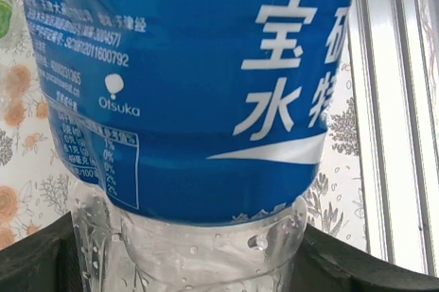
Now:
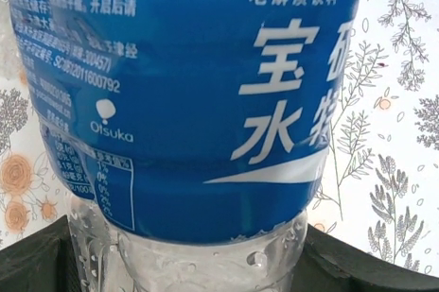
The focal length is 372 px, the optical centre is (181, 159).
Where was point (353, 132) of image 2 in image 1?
hidden
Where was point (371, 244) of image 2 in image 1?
hidden
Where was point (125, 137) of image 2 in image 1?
moved
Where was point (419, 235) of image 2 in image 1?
[341, 225]
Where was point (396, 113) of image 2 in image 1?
hidden
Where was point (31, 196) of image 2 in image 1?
[18, 221]
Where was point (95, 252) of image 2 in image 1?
moved
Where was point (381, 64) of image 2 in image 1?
hidden
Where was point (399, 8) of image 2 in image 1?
hidden
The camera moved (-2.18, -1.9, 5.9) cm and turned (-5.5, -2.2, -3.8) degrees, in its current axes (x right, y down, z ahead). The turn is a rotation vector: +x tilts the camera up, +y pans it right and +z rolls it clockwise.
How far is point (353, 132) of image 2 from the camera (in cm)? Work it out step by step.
Match in image 1: hidden, so can't triangulate
Depth ≈ 28.4 cm
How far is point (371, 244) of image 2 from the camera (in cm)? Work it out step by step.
Match in image 1: hidden, so can't triangulate
Depth ≈ 27.4 cm
